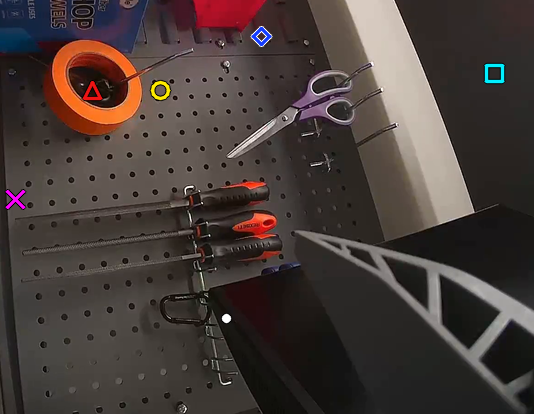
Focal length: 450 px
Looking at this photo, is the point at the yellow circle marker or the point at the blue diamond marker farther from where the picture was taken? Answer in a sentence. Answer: When the point at the yellow circle marker and the point at the blue diamond marker are compared by camera distance, the farther is the point at the blue diamond marker.
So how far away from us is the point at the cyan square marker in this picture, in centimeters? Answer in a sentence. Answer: Relative to the camera, the point at the cyan square marker sits at a depth of 64.6 centimeters.
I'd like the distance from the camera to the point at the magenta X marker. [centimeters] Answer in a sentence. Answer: The range from the camera to the point at the magenta X marker is 46.6 centimeters.
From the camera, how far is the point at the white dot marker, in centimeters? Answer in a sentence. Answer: In camera coordinates, the point at the white dot marker has a depth of 36.0 centimeters.
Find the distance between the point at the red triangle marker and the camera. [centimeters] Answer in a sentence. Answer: In this image, the depth of the point at the red triangle marker is roughly 50.6 centimeters.
